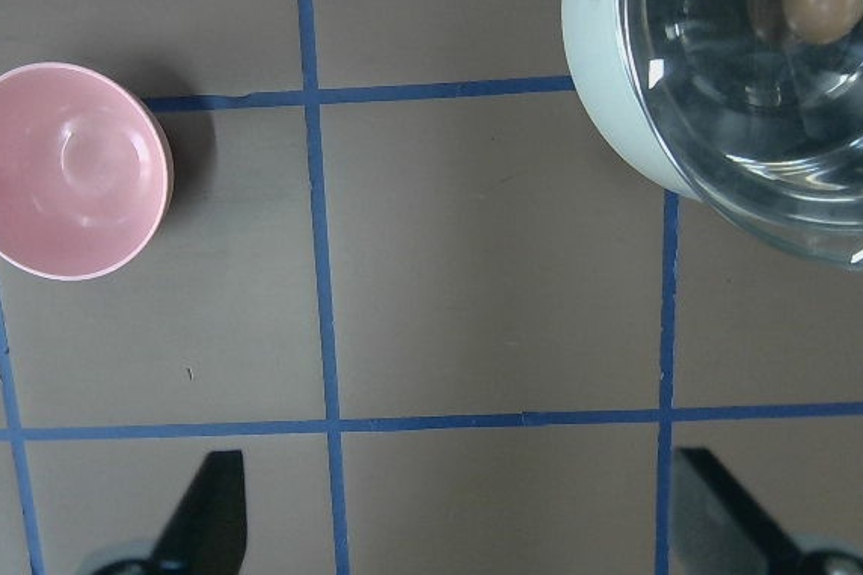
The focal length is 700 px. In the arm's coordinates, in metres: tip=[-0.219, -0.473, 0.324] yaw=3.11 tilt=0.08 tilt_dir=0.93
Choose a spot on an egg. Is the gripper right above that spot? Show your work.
Egg: at (823, 2)
Where the gripper would land: (439, 217)
Error right in the picture ≈ 0.205 m
Error up in the picture ≈ 0.130 m
Picture right, in the arm's axes = (cos(yaw), sin(yaw)) = (cos(3.11), sin(3.11)) = (-1.000, 0.032)
Picture up, in the arm's axes = (-sin(yaw), cos(yaw)) = (-0.032, -1.000)
Move = error right × picture right + error up × picture up = 0.205 × (-1.000, 0.032) + 0.130 × (-0.032, -1.000) = (-0.209, -0.123) m
Target = tip + move = (-0.219, -0.473) + (-0.209, -0.123) = (-0.428, -0.596) m
Distance to move = √((-0.209)² + (-0.123)²) = 0.243 m
Lined up (within 0.02 m)? 0.243 ≥ 0.02, so no
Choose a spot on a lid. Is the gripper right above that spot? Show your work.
Lid: at (752, 39)
Where the gripper would land: (439, 217)
Error right in the picture ≈ 0.184 m
Error up in the picture ≈ 0.113 m
Picture right, in the arm's axes = (cos(yaw), sin(yaw)) = (cos(3.11), sin(3.11)) = (-1.000, 0.032)
Picture up, in the arm's axes = (-sin(yaw), cos(yaw)) = (-0.032, -1.000)
Move = error right × picture right + error up × picture up = 0.184 × (-1.000, 0.032) + 0.113 × (-0.032, -1.000) = (-0.188, -0.107) m
Target = tip + move = (-0.219, -0.473) + (-0.188, -0.107) = (-0.407, -0.580) m
Distance to move = √((-0.188)² + (-0.107)²) = 0.216 m
Lined up (within 0.02 m)? 0.216 ≥ 0.02, so no
